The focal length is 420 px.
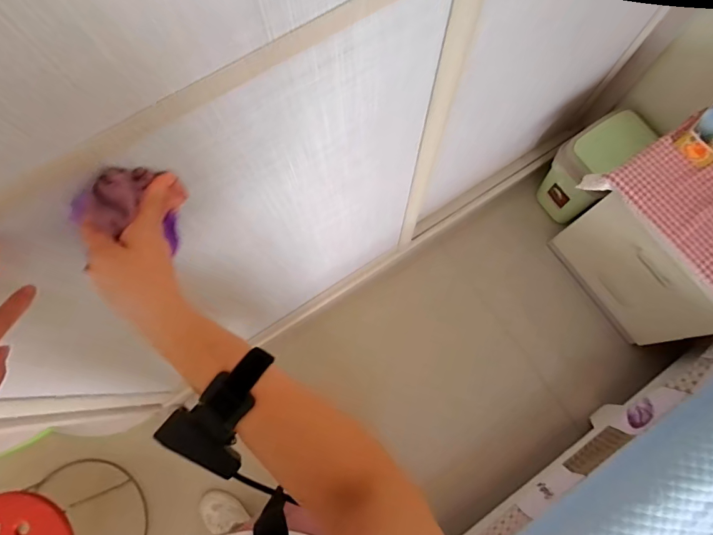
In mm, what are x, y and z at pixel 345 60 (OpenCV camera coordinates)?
(-11, -215, 440)

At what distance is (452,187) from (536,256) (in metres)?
0.410

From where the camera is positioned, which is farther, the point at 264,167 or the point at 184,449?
the point at 264,167

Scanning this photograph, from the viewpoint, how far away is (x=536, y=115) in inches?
45.39

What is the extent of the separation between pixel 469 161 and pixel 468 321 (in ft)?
2.276

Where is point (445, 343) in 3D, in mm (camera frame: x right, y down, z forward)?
(365, 308, 1720)

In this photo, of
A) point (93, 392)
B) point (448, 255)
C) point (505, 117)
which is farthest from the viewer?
point (448, 255)

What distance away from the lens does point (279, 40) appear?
36.8 cm

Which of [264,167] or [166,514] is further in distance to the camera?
[166,514]

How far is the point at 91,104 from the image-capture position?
0.316m

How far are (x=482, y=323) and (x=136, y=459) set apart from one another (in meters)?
1.237

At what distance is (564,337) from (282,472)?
1.268 m

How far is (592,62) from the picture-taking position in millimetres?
1021

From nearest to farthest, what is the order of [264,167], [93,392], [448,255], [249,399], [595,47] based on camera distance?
[249,399] < [264,167] < [93,392] < [595,47] < [448,255]

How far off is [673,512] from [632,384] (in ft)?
1.614

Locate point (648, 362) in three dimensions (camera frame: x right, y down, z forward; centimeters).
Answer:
(84.5, 27.3, 121.2)

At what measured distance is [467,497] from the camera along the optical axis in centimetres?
148.3

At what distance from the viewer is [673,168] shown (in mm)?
961

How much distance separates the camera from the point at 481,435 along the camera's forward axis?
5.003 ft

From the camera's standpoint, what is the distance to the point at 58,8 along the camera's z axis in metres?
0.251

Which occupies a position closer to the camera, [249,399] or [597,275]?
[249,399]

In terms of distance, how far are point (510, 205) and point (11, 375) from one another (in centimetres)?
140.8

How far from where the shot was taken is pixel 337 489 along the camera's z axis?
30.5cm
